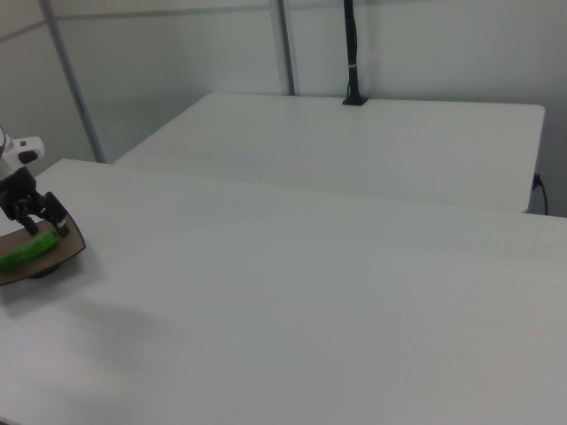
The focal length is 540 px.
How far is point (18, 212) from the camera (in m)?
1.107
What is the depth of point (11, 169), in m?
1.018
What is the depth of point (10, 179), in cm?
103.4
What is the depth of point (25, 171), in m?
1.054
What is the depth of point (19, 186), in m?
1.043
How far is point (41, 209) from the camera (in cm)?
109.6
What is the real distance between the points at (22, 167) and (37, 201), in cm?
7.1
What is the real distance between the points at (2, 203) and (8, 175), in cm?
11.3
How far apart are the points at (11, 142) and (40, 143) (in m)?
0.051
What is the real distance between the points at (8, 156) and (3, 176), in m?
0.041
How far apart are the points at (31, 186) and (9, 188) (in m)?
0.041
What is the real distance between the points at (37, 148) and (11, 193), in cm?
10.4
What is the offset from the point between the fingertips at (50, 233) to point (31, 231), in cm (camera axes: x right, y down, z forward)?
-4.4, -0.3, 0.9
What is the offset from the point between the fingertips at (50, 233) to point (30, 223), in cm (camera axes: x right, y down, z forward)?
-4.5, -2.1, 0.6
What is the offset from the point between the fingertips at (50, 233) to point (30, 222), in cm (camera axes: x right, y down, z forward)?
-4.5, -2.3, 0.6
